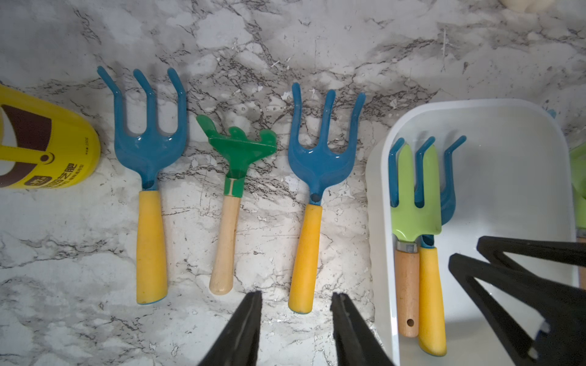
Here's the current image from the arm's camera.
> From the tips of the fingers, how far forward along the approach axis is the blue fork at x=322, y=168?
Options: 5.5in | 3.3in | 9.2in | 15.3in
5.5in
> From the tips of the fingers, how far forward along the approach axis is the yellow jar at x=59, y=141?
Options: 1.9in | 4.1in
4.1in
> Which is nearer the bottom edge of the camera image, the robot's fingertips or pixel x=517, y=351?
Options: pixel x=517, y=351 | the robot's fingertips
pixel x=517, y=351
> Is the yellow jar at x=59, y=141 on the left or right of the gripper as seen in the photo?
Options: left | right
left
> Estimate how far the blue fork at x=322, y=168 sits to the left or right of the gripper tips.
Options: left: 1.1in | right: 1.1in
right: 1.1in
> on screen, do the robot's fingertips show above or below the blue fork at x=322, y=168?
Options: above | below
below
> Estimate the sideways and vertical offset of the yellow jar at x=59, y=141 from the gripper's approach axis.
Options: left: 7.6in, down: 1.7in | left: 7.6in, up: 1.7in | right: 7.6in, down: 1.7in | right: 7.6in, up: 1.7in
left: 7.6in, up: 1.7in
